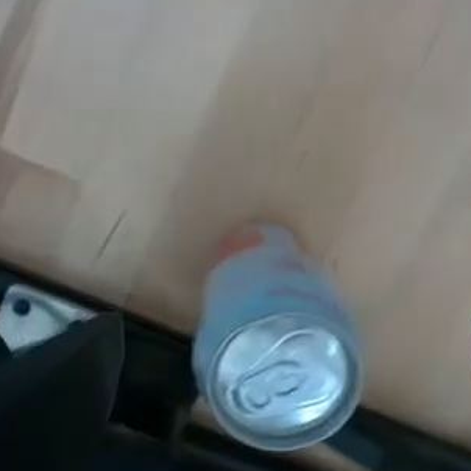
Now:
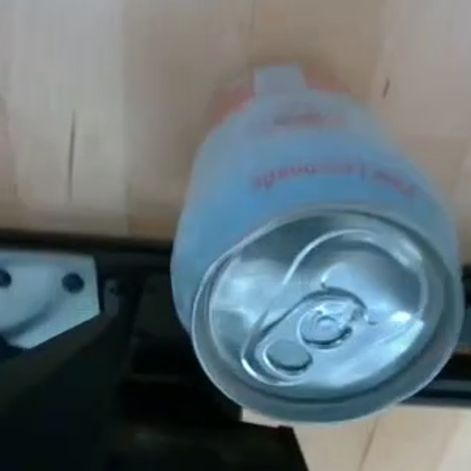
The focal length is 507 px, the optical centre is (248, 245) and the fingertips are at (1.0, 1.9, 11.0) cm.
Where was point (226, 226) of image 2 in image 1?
[247, 310]
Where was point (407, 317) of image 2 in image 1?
[330, 390]
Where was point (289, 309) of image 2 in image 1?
[266, 367]
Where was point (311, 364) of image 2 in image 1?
[268, 405]
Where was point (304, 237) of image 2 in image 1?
[288, 328]
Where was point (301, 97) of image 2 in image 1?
[294, 253]
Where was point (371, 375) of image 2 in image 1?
[299, 424]
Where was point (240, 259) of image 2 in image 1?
[249, 331]
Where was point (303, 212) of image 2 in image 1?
[294, 315]
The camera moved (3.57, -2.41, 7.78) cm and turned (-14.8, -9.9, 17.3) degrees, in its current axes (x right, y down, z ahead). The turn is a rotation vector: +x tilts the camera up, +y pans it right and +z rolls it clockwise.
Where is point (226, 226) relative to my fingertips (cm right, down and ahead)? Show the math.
Same point in image 1: (247, 310)
Lens distortion: small
With the camera's turn undone = (247, 310) rotated by (14.8, 9.9, -17.3) degrees = (335, 164)
Shift in x = 335 - 226 = 109 px
Pixels from centre = 335 - 248 = 87 px
Depth = (focal length * move right - pixels from centre * move ahead) / shift = (507 * 3.57 - 87 * 7.78) / 109 = (1809.99 - 676.86) / 109 = 1133.13 / 109 = 10.4 cm
Right of the camera = (x - centre x) * depth / focal length = (226 - 248) * 10.4 / 507 = -0.5 cm
Down from the camera = (y - centre y) * depth / focal length = (226 - 245) * 10.4 / 507 = -0.4 cm
From the fingertips = (right, down, depth) - fingertips = (-0.5, -0.4, 10.4) - (1.0, 1.9, 11.0) = (-1.5, -2.3, -0.6) cm
If I closed now, would that point be between the fingertips? no
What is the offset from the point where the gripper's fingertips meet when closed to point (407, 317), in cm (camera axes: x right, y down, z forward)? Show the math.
Same point in image 1: (330, 390)
Lens distortion: small
With the camera's turn undone = (330, 390) rotated by (14.8, 9.9, -17.3) degrees = (439, 216)
Shift in y = 216 - 317 = -101 px
Pixels from centre = 216 - 245 = -29 px
Depth = (focal length * move down - pixels from centre * move ahead) / shift = (507 * (-2.41) - (-29) * 7.78) / (-101) = (-1221.87 - (-225.62)) / (-101) = -996.25 / (-101) = 9.9 cm
Right of the camera = (x - centre x) * depth / focal length = (407 - 248) * 9.9 / 507 = 3.1 cm
Down from the camera = (y - centre y) * depth / focal length = (317 - 245) * 9.9 / 507 = 1.4 cm
From the fingertips = (right, down, depth) - fingertips = (3.1, 1.4, 9.9) - (1.0, 1.9, 11.0) = (2.1, -0.5, -1.1) cm
If I closed now, would that point be between the fingertips? maybe
